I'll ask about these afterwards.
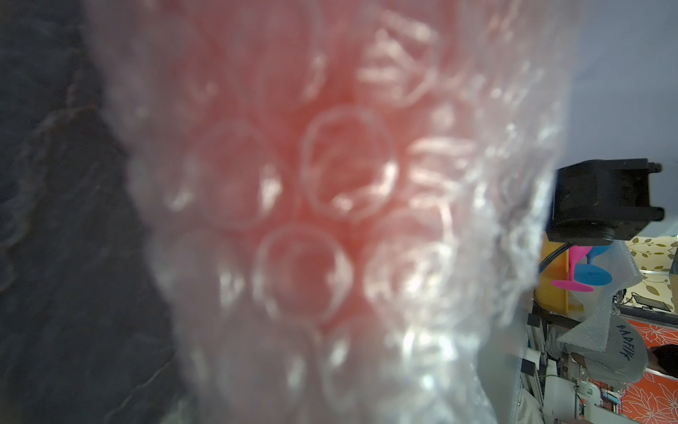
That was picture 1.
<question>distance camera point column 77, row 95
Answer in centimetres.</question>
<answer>6.8 cm</answer>
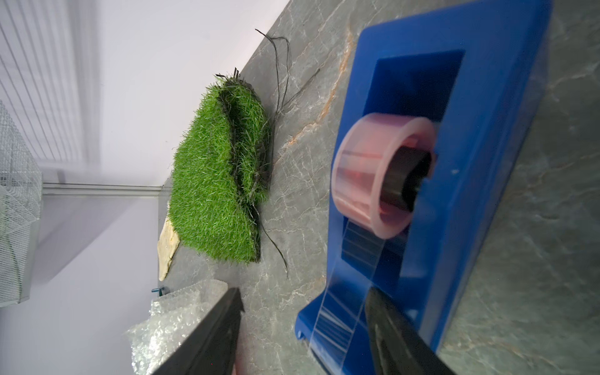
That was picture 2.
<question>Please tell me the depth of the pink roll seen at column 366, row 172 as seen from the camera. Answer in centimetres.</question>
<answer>7.1 cm</answer>
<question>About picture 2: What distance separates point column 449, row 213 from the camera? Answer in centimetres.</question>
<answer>6.6 cm</answer>
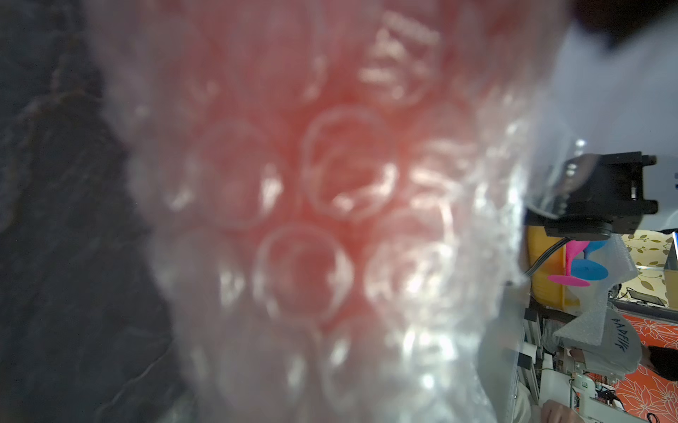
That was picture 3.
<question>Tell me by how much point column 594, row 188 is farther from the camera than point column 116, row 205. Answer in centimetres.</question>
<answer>16.7 cm</answer>
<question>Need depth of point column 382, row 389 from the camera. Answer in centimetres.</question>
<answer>6.4 cm</answer>
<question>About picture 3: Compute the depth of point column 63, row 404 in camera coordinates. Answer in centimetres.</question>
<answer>6.7 cm</answer>
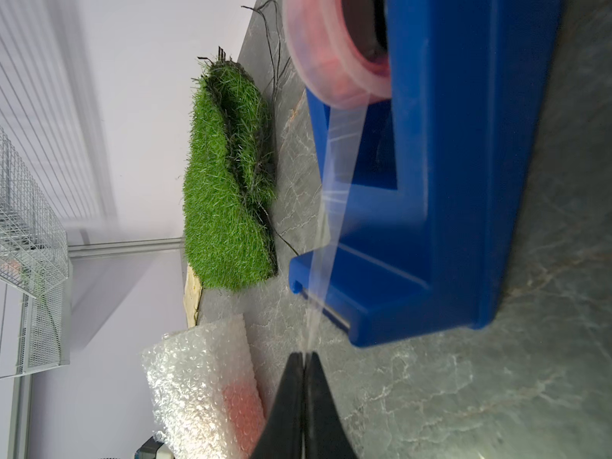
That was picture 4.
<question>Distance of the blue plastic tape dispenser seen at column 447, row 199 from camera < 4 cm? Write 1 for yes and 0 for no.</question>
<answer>0</answer>
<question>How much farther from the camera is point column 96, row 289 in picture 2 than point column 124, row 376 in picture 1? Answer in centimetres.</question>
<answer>59.8 cm</answer>
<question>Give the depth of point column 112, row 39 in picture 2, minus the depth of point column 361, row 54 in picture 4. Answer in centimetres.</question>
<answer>21.3 cm</answer>
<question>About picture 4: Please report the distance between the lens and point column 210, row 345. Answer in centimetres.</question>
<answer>25.9 cm</answer>
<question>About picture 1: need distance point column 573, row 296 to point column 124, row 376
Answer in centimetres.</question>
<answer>83.1 cm</answer>
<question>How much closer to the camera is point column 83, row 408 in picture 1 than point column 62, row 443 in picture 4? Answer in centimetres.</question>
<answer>57.7 cm</answer>
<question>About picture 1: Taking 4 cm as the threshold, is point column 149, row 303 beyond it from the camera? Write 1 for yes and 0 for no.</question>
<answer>1</answer>
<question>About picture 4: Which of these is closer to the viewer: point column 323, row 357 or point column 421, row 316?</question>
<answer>point column 421, row 316</answer>
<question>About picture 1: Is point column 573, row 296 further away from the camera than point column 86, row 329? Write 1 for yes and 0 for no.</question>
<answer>1</answer>
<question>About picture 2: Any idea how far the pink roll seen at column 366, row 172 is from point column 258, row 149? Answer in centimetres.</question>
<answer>18.3 cm</answer>
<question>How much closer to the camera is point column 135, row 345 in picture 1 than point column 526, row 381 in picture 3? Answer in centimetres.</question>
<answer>51.6 cm</answer>
